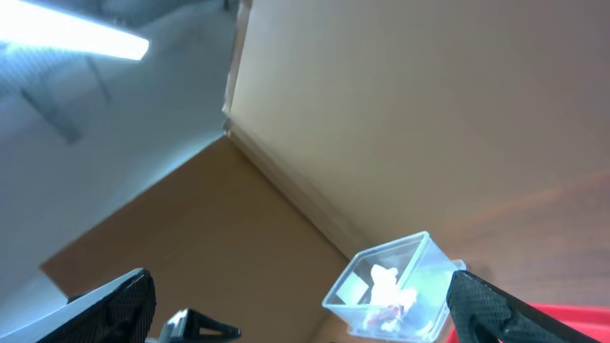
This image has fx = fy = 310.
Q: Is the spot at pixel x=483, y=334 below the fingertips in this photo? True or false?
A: True.
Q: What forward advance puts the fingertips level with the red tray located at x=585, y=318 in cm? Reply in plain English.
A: Measured along the approach axis, the fingertips are short of the red tray by 17.6 cm.
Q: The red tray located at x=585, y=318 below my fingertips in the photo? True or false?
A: True.
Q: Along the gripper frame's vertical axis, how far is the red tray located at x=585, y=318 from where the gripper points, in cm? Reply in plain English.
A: The up/down offset of the red tray located at x=585, y=318 from the tool axis, in the end effector's frame, is 22.4 cm down.
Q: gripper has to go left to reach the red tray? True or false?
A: False
